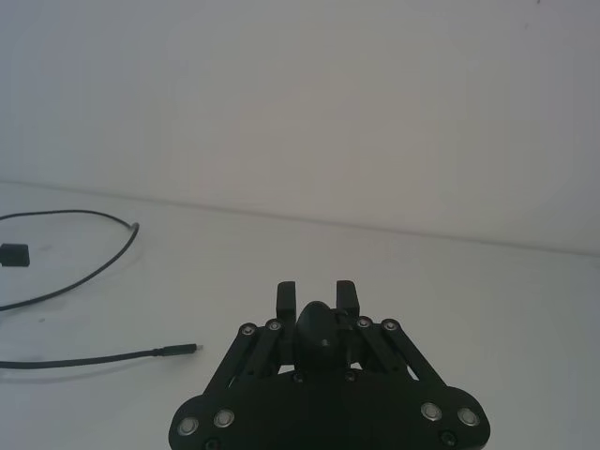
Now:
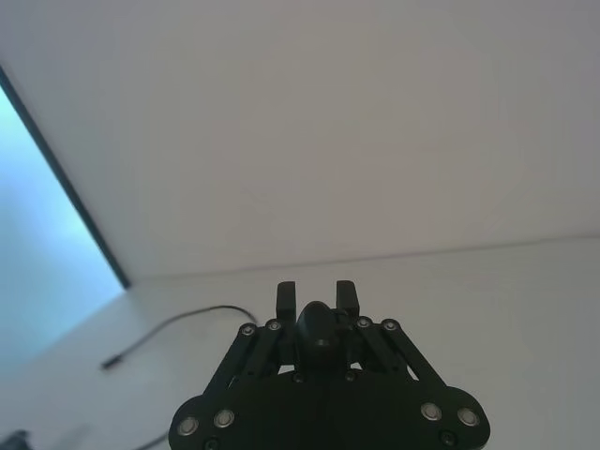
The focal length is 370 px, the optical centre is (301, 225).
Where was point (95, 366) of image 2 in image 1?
out of view
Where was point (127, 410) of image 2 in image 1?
out of view
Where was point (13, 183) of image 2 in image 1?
out of view
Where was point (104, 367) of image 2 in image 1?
out of view
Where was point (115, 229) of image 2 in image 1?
out of view
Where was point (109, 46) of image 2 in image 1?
out of view
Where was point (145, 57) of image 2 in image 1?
out of view
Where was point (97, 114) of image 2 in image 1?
out of view
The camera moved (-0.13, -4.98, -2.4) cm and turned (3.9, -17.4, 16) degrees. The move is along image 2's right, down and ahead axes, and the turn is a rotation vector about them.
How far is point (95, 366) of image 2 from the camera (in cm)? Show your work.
Same point in image 1: out of view, so can't triangulate
Depth by eye ≈ 60.4 cm
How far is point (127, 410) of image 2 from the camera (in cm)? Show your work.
Same point in image 1: out of view, so can't triangulate
Depth by eye ≈ 48.3 cm
